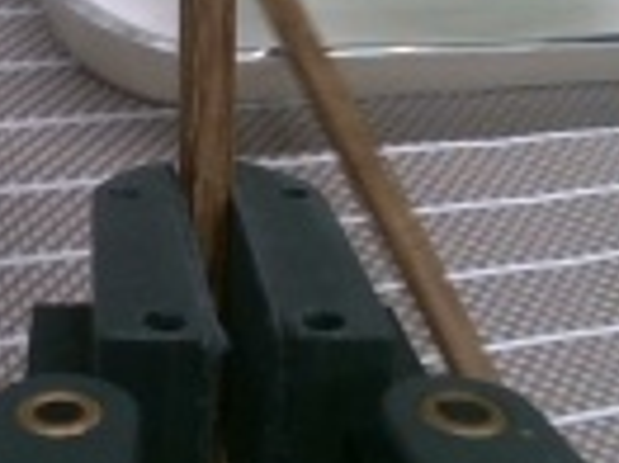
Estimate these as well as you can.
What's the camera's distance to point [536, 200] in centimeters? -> 18.6 cm.
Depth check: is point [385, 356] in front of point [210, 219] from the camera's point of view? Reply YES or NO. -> YES
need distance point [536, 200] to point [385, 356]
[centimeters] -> They're about 11.1 cm apart.
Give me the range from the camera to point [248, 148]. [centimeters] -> 17.1 cm.
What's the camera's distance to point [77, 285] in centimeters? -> That's 14.5 cm.
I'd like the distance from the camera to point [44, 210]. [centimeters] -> About 15.1 cm from the camera.
